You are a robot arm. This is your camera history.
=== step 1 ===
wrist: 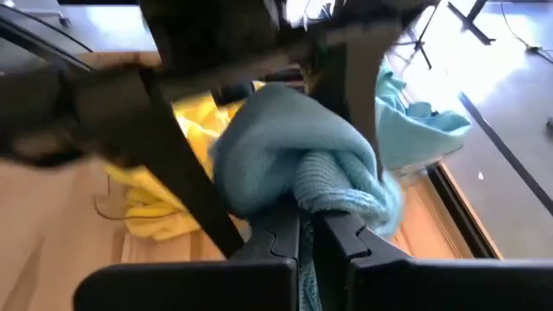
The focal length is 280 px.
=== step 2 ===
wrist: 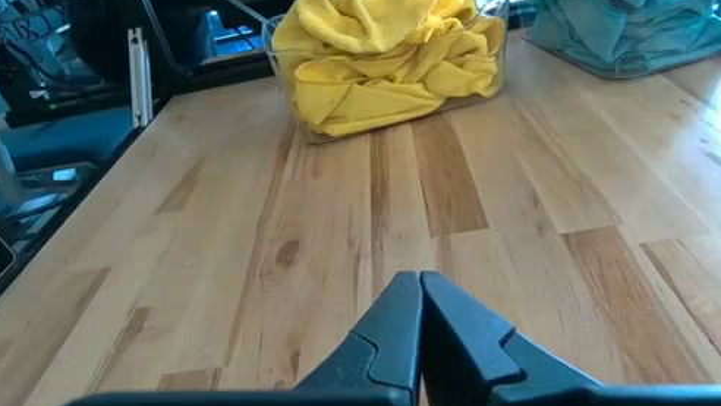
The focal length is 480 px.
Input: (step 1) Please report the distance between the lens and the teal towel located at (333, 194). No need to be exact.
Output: From where the picture was taken, the teal towel located at (333, 194) is about 0.09 m away.
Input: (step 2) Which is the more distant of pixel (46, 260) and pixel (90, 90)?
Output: Ranking pixel (46, 260) and pixel (90, 90) by depth, the farther comes out as pixel (90, 90).
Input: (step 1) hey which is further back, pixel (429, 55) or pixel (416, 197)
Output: For pixel (429, 55) versus pixel (416, 197), the deeper object is pixel (429, 55).
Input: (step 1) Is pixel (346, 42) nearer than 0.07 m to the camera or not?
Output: no
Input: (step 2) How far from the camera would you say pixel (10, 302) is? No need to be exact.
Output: The depth of pixel (10, 302) is 0.39 m.
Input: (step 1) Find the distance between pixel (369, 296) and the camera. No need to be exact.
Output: Looking through the camera, pixel (369, 296) is about 0.05 m away.
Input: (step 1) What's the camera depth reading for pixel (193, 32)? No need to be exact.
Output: Pixel (193, 32) is at a depth of 0.10 m.
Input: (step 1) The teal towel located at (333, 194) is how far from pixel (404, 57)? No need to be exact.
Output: The distance separating pixel (404, 57) and the teal towel located at (333, 194) is roughly 2.55 m.
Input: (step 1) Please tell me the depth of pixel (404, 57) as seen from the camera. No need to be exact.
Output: Looking through the camera, pixel (404, 57) is about 2.29 m away.
